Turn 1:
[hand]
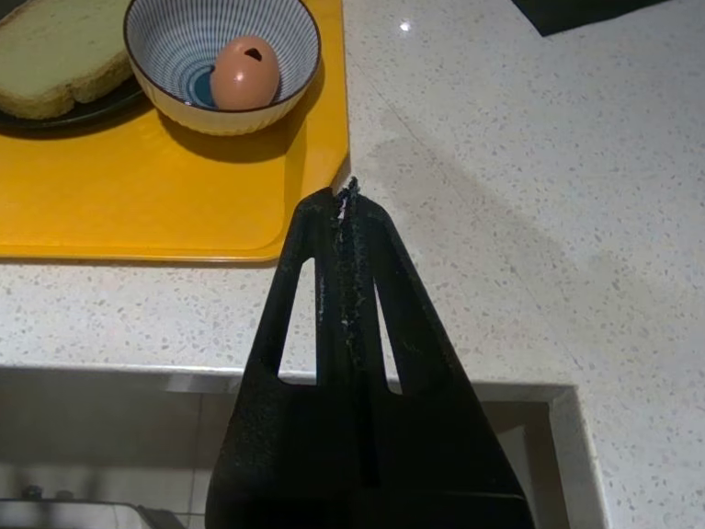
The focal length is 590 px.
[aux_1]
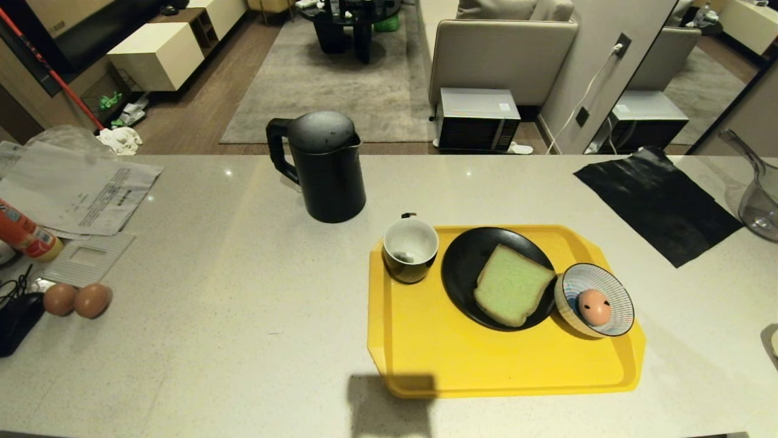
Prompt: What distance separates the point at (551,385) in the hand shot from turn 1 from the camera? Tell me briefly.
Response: Estimated at 34 centimeters.

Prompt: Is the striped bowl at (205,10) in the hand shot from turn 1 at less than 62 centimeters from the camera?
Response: yep

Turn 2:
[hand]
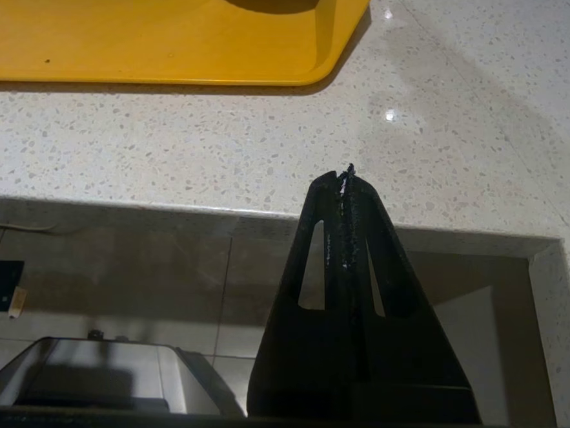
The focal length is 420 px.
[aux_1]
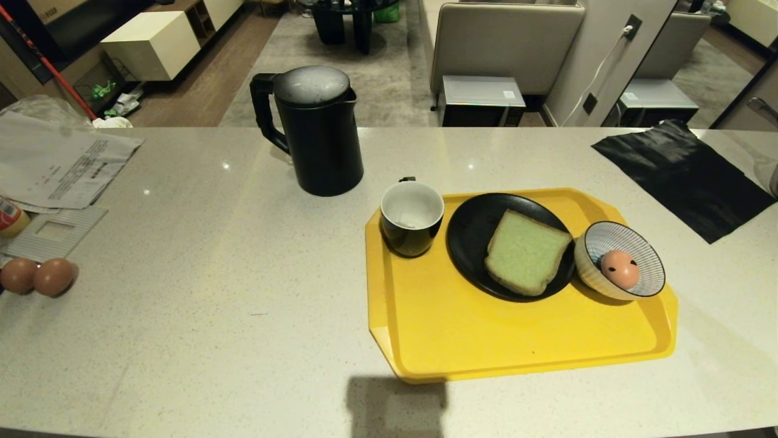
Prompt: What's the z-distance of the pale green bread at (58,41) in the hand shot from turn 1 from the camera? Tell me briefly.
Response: 37 centimeters or so.

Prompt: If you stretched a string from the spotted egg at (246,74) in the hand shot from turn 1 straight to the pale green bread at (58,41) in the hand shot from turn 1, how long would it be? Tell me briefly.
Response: Close to 14 centimeters.

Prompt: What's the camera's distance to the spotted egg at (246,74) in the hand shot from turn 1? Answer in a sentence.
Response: It's about 34 centimeters away.

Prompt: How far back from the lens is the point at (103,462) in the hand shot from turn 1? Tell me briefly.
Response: Maybe 108 centimeters.

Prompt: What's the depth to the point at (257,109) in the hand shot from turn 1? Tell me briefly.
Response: About 33 centimeters from the camera.

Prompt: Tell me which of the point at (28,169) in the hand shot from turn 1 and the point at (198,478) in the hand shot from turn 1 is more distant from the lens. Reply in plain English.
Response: Probably the point at (198,478) in the hand shot from turn 1.

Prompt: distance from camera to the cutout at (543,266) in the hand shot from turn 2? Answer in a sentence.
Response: It's about 26 centimeters away.

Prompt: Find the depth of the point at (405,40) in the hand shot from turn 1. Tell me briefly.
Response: 46 centimeters.

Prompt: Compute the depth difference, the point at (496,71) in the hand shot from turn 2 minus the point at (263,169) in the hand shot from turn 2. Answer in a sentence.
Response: The point at (496,71) in the hand shot from turn 2 is farther by 4 centimeters.

